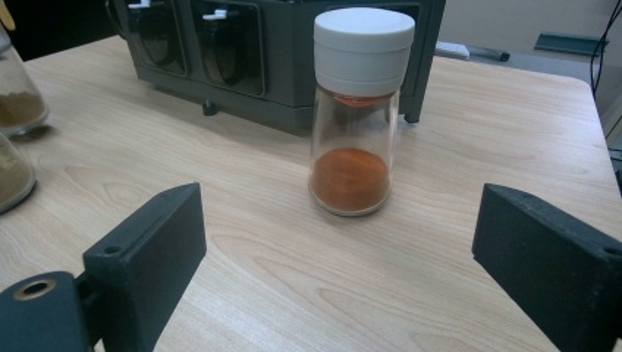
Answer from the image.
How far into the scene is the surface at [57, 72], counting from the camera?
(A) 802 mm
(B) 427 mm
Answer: (B) 427 mm
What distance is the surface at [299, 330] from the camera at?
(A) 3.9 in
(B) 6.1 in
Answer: (B) 6.1 in
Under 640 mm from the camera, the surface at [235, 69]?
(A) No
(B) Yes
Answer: (B) Yes
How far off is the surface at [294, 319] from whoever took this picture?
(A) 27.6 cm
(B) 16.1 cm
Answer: (B) 16.1 cm
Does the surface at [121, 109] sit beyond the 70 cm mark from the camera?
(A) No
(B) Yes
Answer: (A) No
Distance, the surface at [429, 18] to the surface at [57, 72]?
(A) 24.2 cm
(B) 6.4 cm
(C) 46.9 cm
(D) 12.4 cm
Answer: (C) 46.9 cm
